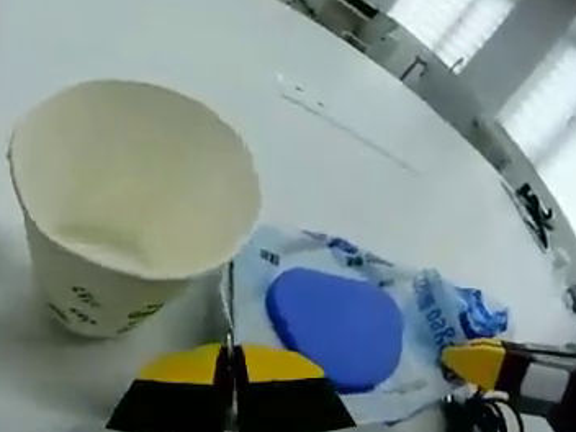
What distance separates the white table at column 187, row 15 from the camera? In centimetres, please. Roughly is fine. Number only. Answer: 38
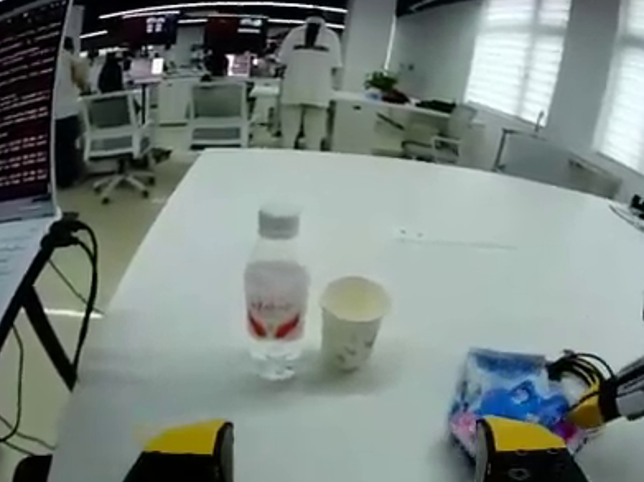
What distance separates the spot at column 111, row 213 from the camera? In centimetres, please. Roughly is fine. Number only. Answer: 232
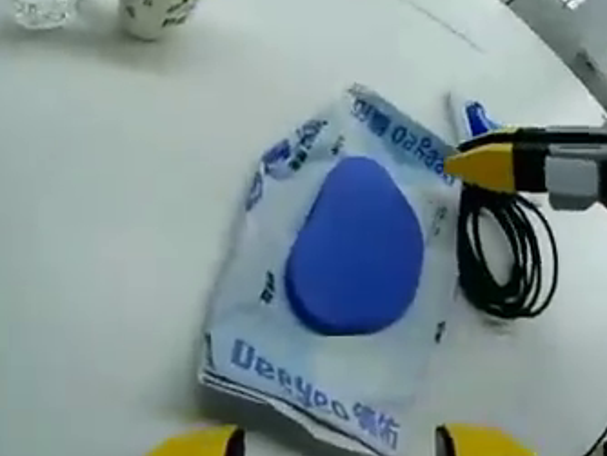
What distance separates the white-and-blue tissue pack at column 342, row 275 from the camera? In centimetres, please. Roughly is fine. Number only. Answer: 19
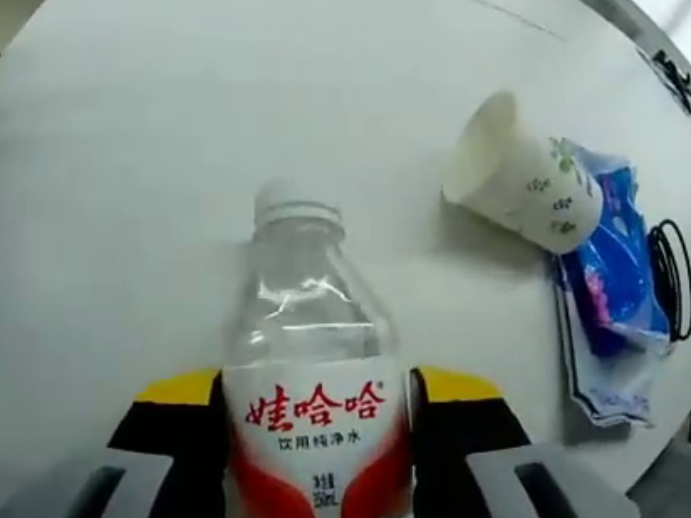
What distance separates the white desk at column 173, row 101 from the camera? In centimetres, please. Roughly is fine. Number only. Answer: 17
